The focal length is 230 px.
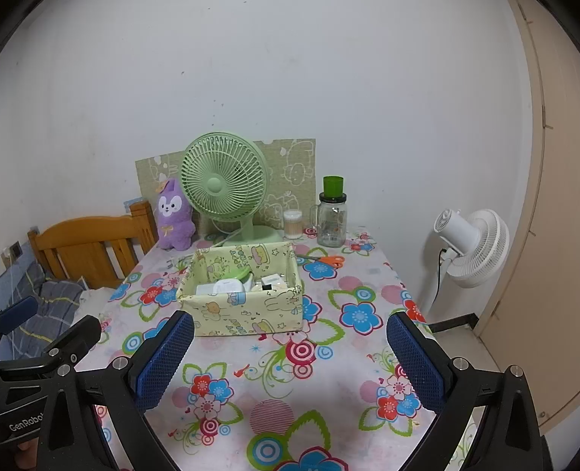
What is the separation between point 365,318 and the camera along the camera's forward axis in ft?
1.294

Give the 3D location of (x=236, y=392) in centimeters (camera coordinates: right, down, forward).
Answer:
(-7.7, 22.4, 27.3)

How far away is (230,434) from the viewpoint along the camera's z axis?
0.211 meters

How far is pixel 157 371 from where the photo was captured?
6.4 centimetres

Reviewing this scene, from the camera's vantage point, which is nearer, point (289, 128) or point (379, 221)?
point (289, 128)

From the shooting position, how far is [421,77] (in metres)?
0.552

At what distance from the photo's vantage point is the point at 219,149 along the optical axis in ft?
1.465

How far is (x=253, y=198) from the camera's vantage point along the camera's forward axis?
0.509m

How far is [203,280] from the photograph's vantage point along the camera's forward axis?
17.53 inches

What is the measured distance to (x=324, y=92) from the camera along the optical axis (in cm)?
59.2

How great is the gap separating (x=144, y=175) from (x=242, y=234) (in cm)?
41.6

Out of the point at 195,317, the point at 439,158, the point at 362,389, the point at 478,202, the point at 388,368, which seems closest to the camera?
the point at 362,389

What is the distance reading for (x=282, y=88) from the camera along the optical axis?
58.3cm

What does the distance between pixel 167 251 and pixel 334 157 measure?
23.40 inches

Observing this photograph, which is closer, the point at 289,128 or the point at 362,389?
the point at 362,389

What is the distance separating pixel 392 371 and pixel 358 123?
65.3cm

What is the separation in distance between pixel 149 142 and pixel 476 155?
119.8 cm

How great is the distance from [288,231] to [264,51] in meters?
0.560

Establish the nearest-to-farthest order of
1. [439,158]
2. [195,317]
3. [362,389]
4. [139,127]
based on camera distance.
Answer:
[362,389], [195,317], [139,127], [439,158]

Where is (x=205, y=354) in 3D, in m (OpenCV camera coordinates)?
(-0.142, 0.197, 0.333)

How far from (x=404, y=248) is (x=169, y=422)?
0.894 m

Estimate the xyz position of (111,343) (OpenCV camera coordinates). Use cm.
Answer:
(-36.1, 21.2, 32.8)

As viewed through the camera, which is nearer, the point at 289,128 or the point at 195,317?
the point at 195,317
